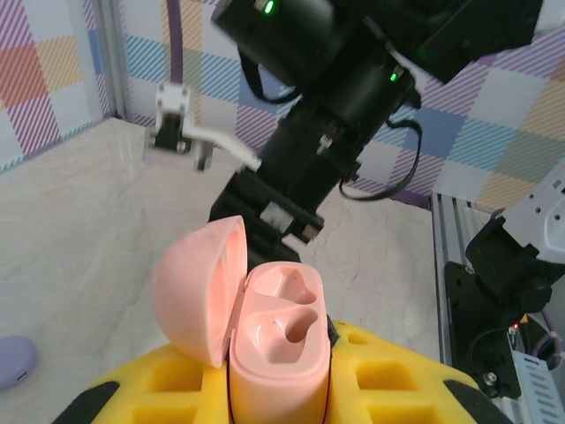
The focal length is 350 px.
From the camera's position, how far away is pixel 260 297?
8.4 centimetres

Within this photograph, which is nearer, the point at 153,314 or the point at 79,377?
the point at 79,377

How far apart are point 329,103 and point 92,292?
14.37 inches

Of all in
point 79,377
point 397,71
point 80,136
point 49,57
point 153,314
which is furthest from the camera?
point 80,136

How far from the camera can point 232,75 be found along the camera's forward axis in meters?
0.714

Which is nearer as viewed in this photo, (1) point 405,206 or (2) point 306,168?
(2) point 306,168

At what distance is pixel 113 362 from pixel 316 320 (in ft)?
1.154

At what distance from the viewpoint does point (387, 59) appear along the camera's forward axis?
202mm

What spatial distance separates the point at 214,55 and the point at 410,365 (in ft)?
2.439

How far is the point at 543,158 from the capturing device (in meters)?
0.619

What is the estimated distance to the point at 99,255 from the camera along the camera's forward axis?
460mm

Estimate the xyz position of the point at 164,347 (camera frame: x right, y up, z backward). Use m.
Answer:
(-0.024, -0.029, -0.074)

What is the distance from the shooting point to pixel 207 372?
66 millimetres

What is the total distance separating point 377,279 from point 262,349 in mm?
455

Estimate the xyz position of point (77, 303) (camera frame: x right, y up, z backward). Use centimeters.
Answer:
(-23.3, -10.5, -40.0)

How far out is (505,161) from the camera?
2.104ft

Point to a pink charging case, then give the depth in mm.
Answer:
(278,349), 73 mm

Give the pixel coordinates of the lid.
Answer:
[200,290]

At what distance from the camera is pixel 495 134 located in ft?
2.038
